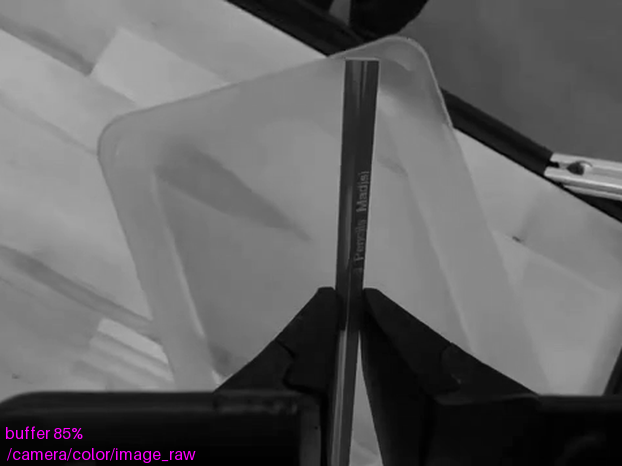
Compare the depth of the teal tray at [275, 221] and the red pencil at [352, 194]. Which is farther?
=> The teal tray.
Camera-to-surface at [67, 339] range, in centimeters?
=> 26.9 cm.
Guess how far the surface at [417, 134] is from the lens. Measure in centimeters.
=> 30.5 cm.
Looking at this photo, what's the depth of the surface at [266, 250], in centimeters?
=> 28.7 cm.
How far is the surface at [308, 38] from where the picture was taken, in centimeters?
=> 30.5 cm.
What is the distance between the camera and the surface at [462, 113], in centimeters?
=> 30.8 cm.
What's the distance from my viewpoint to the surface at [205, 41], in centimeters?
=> 29.7 cm.
